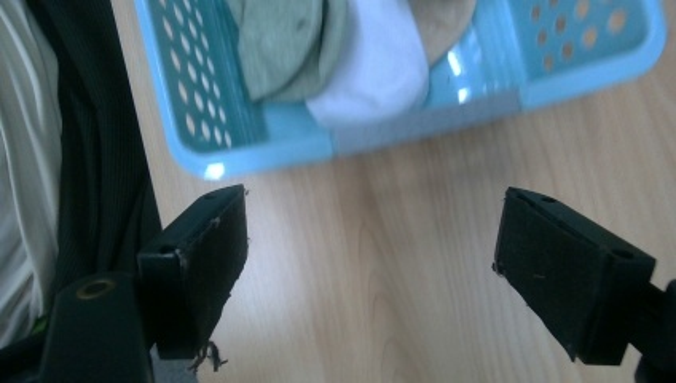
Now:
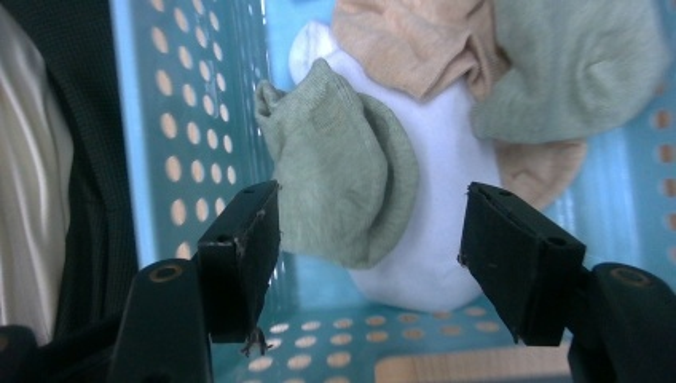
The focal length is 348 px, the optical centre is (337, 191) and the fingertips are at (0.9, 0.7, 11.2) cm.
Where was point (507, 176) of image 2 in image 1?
[422, 26]
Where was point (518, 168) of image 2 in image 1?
[430, 18]
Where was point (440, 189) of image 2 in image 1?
[369, 29]
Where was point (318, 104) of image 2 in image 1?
out of view
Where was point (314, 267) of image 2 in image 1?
[281, 116]
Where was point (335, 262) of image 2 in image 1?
[297, 103]
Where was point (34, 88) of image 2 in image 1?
[16, 3]
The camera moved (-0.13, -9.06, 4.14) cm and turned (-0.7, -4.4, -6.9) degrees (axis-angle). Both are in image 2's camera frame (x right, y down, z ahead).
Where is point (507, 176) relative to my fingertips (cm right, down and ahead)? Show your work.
Match in image 1: (422, 26)
Lens distortion: small
Corrected for the turn = (422, 26) rotated by (0.7, 4.4, 6.9) degrees = (472, 30)
Parallax in y = 30 - 176 = -146 px
Pixels from centre = 30 - 191 = -161 px
Depth = (focal length * move down - pixels from centre * move ahead) / parallax = (348 * (-9.06) - (-161) * 4.14) / (-146) = (-3152.88 - (-666.54)) / (-146) = -2486.34 / (-146) = 17.0 cm
Right of the camera = (x - centre x) * depth / focal length = (507 - 337) * 17.0 / 348 = 8.3 cm
Down from the camera = (y - centre y) * depth / focal length = (176 - 191) * 17.0 / 348 = -0.7 cm
Offset = (right, down, depth) - fingertips = (8.3, -0.7, 17.0) - (0.9, 0.7, 11.2) = (7.4, -1.4, 5.8) cm
If I closed now, would that point be between the fingertips? no
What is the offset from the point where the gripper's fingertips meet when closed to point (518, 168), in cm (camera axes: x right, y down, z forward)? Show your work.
Match in image 1: (430, 18)
Lens distortion: small
Corrected for the turn = (430, 18) rotated by (0.7, 4.4, 6.9) degrees = (481, 23)
Parallax in y = 23 - 168 = -145 px
Pixels from centre = 23 - 191 = -168 px
Depth = (focal length * move down - pixels from centre * move ahead) / parallax = (348 * (-9.06) - (-168) * 4.14) / (-145) = (-3152.88 - (-695.52)) / (-145) = -2457.36 / (-145) = 16.9 cm
Right of the camera = (x - centre x) * depth / focal length = (518 - 337) * 16.9 / 348 = 8.8 cm
Down from the camera = (y - centre y) * depth / focal length = (168 - 191) * 16.9 / 348 = -1.1 cm
Offset = (right, down, depth) - fingertips = (8.8, -1.1, 16.9) - (0.9, 0.7, 11.2) = (7.9, -1.8, 5.7) cm
If I closed now, would that point be between the fingertips? no
